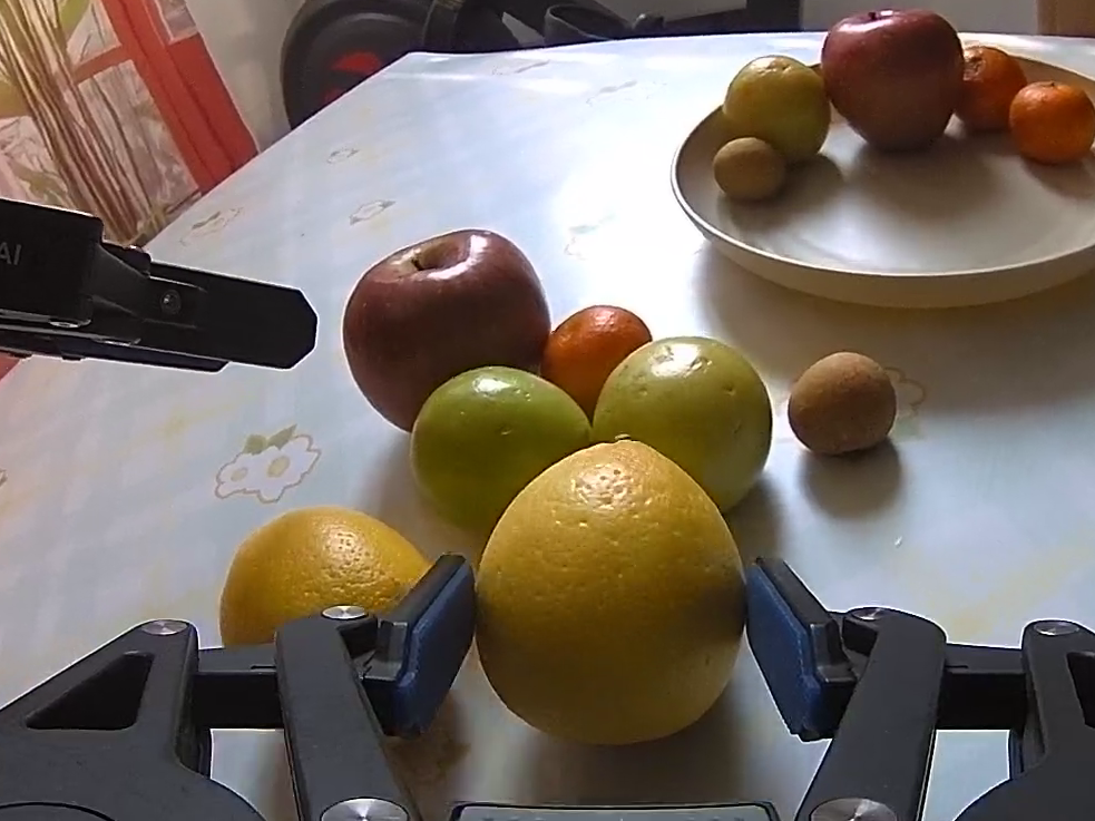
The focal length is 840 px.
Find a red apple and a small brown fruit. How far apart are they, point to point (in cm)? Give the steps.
Red apple: pixel (895, 75), depth ≈ 29.9 cm
Small brown fruit: pixel (746, 168), depth ≈ 31.9 cm
Gap across the image ≈ 6.9 cm
Depth gap = 31.9 - 29.9 = 2.0 cm
Total distance = √(gap across the image² + depth gap²) = √(6.9² + 2.0²) = 7.2 cm
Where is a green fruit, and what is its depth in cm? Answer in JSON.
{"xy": [775, 105], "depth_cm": 32.5}
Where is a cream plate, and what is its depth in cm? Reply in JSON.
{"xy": [928, 244], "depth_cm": 28.2}
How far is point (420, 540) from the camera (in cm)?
24.0
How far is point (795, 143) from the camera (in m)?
0.330
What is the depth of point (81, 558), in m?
0.274
